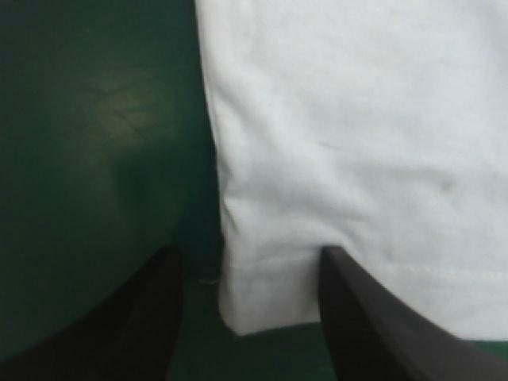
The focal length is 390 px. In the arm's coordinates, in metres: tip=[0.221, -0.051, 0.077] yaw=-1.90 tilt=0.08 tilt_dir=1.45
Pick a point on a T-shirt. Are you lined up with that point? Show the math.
T-shirt: at (262, 302)
Going straight down, the gripper lands at: (255, 273)
Error right in the picture: about 0.002 m
Error up in the picture: about -0.011 m
Picture right, in the arm's axes = (cos(yaw), sin(yaw)) = (cos(-1.90), sin(-1.90)) = (-0.323, -0.946)
Picture up, in the arm's axes = (-sin(yaw), cos(yaw)) = (0.946, -0.323)
Move = error right * picture right + error up * picture up = 0.002 * (-0.323, -0.946) + (-0.011) * (0.946, -0.323) = (-0.011, 0.002) m
Goal = tip + move = (0.221, -0.051) + (-0.011, 0.002) = (0.210, -0.049) m
Length of the move = sqrt((-0.011)^2 + 0.002^2) = 0.011 m
Lined up (within 0.02 m)? 0.011 < 0.02, so yes
